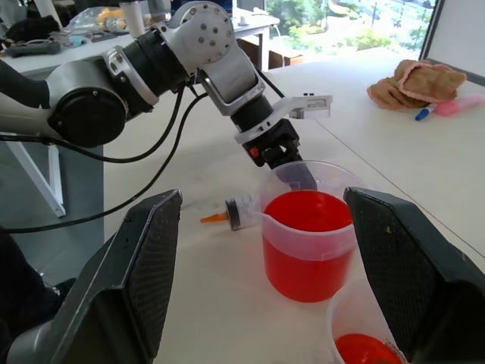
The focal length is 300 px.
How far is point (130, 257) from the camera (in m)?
0.063
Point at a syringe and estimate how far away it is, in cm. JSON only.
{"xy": [239, 208], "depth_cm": 36.6}
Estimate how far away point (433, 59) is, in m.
0.846
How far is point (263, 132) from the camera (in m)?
0.328
